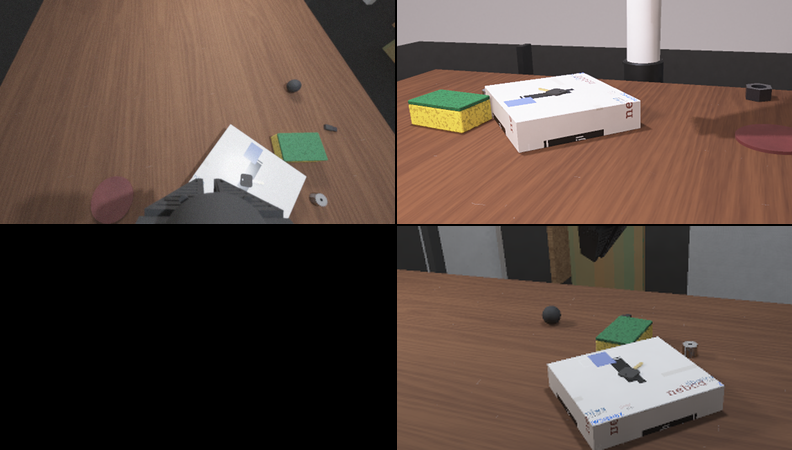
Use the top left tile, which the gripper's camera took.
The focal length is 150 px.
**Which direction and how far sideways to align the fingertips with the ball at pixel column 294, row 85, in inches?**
right: 10 in

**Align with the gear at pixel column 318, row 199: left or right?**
right

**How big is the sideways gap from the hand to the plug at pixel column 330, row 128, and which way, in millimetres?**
right: 345 mm

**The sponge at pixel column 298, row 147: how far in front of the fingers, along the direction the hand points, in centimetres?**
around 21 cm

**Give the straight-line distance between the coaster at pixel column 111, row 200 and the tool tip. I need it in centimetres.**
around 31 cm

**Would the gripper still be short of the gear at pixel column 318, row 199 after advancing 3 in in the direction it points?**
yes

